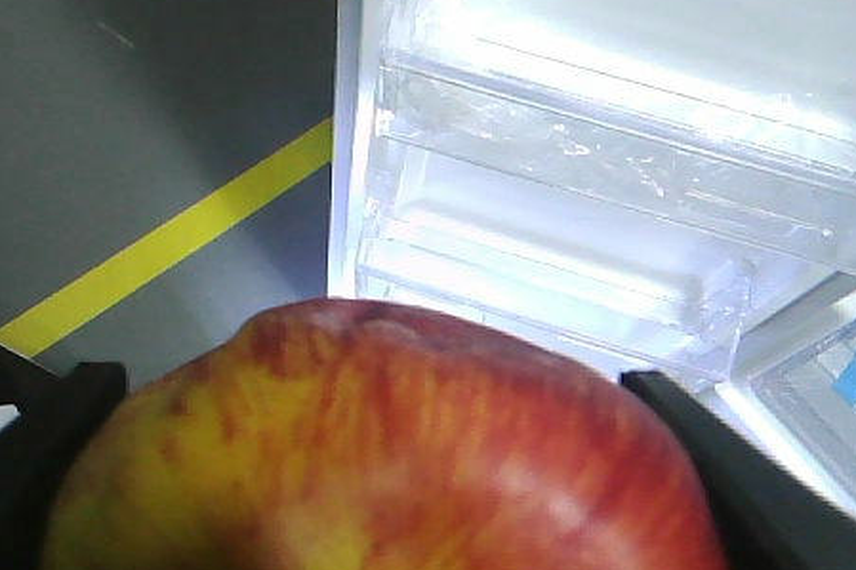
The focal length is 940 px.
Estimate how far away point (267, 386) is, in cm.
8.8
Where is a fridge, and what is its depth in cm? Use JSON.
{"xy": [559, 124], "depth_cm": 43.7}
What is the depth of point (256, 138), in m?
1.254
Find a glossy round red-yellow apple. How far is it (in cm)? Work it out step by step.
Position in the image: (386, 496)
Opposite edges: (60, 493), (702, 493)
Size in pixels = 702 - 60 = 642 px
Physical size: about 6.1 cm
Depth = focal length * physical size / size in pixels = 940 * 6.1 / 642 = 8.9 cm
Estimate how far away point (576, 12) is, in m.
0.476
